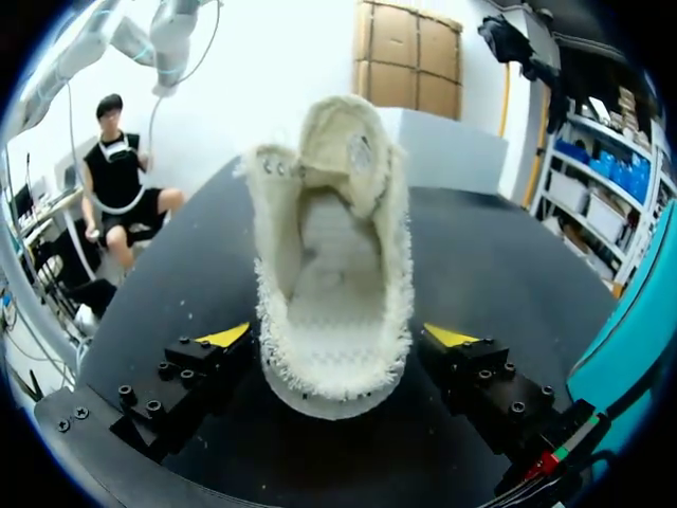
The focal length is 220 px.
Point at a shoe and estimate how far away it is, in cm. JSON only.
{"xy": [333, 265], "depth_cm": 16.8}
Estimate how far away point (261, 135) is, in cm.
133.1
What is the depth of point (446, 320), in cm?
14.3
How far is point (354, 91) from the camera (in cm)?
119.1
